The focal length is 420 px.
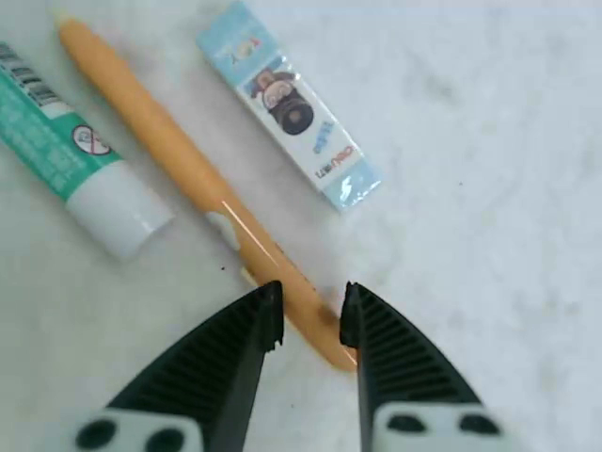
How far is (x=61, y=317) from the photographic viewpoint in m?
0.14

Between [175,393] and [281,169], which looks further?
[281,169]

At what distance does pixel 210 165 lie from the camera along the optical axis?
0.432 ft

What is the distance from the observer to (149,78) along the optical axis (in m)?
0.13

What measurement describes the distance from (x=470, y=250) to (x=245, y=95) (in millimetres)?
87

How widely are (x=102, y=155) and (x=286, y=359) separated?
3.49 inches

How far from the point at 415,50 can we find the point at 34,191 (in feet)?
0.42

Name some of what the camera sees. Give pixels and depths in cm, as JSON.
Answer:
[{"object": "pen", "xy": [170, 152], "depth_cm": 12.7}, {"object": "glue stick", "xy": [56, 141], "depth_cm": 12.2}]

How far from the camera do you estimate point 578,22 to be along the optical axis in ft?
0.42

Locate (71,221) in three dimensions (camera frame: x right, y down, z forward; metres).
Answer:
(-0.077, -0.001, 0.138)

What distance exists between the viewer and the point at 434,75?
0.432ft

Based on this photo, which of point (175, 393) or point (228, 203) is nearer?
point (175, 393)

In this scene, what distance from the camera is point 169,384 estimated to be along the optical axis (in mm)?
88

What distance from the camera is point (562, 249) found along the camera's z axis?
0.465 ft

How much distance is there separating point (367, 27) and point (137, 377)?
0.11 metres

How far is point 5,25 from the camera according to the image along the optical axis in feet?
0.42

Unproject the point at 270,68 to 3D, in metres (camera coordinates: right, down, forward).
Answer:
(-0.011, -0.045, 0.122)
